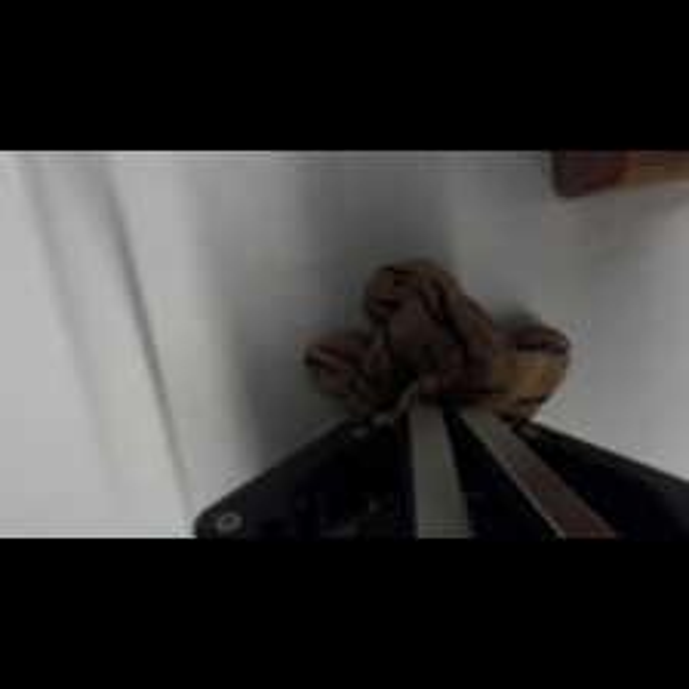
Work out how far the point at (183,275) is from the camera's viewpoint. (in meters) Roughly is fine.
~0.17 m
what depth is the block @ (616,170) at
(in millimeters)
~137 mm
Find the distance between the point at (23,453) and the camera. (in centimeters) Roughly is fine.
~18 cm
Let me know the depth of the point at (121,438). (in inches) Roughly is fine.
~7 in
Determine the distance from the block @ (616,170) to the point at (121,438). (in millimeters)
~238 mm
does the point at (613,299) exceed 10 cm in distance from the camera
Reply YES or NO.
YES
